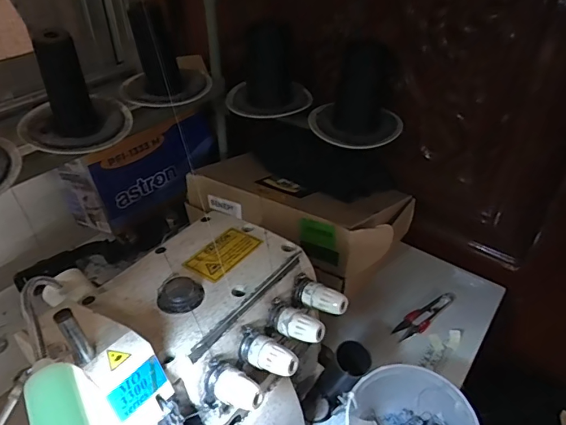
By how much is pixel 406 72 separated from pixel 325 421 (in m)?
0.428

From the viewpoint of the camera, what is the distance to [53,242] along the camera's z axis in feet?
2.374

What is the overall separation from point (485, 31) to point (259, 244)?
0.352 meters

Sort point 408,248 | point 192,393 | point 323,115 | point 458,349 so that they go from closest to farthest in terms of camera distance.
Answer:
point 192,393, point 458,349, point 323,115, point 408,248

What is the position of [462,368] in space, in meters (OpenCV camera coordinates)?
(0.209, 0.181, 0.507)

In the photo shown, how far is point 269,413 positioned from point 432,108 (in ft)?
1.350

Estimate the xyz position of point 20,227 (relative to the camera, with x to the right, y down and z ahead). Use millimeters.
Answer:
(-412, 23, 685)

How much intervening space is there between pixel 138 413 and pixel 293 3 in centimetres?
57.8

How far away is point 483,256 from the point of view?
609mm

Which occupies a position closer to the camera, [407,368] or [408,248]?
[407,368]

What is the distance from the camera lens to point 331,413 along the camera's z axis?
18.26 inches

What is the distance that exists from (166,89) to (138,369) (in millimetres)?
412

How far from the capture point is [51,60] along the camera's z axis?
44.9 centimetres

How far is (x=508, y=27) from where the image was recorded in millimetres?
470

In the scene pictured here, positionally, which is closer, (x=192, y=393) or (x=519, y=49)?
(x=192, y=393)

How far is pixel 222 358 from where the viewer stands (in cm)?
32.0

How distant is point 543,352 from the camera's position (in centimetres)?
92.2

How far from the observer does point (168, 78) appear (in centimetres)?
57.9

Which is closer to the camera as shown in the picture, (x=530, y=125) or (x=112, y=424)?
(x=112, y=424)

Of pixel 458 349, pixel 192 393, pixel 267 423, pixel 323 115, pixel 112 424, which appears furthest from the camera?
pixel 323 115

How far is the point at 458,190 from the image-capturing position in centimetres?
59.1

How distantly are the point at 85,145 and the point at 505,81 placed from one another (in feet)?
1.567

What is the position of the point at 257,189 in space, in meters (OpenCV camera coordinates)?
(-0.033, -0.030, 0.582)
